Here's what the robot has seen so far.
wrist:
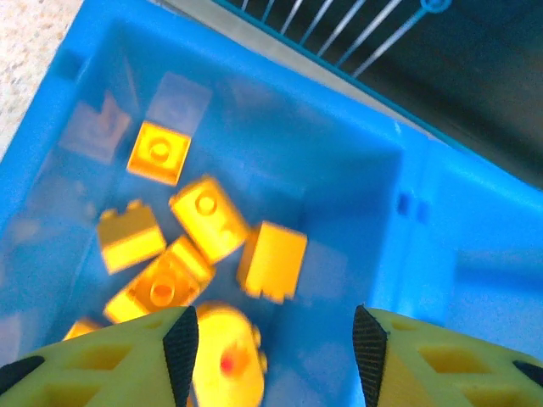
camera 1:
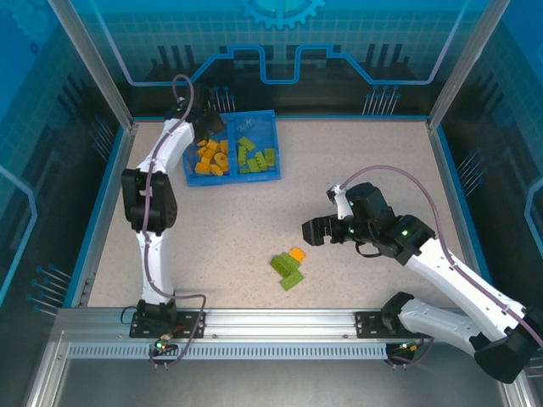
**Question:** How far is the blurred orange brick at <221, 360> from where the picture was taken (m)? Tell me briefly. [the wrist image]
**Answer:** 0.19 m or so.

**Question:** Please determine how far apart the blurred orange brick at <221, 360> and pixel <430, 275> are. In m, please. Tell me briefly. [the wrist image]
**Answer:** Around 0.19 m, point to point.

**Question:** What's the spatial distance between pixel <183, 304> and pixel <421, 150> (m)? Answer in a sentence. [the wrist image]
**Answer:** My estimate is 0.15 m.

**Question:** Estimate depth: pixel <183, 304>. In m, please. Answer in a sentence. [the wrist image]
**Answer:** I'd say 0.19 m.

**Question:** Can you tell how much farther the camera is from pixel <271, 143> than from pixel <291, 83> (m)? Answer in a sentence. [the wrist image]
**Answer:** Pixel <271, 143> sits 0.05 m further back.

